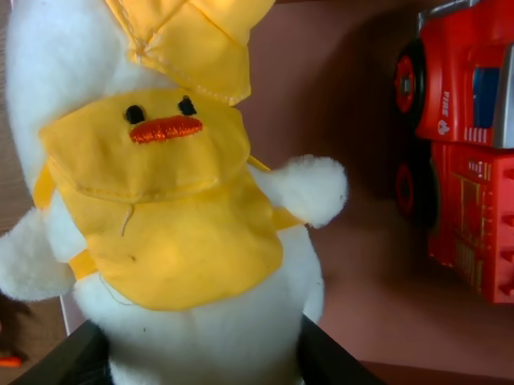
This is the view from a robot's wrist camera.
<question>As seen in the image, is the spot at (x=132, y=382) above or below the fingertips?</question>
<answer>below</answer>
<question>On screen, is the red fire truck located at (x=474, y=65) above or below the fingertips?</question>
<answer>above</answer>
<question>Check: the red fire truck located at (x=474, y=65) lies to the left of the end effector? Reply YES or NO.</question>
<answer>NO</answer>
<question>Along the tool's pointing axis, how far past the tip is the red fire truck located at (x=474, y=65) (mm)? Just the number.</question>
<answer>28</answer>
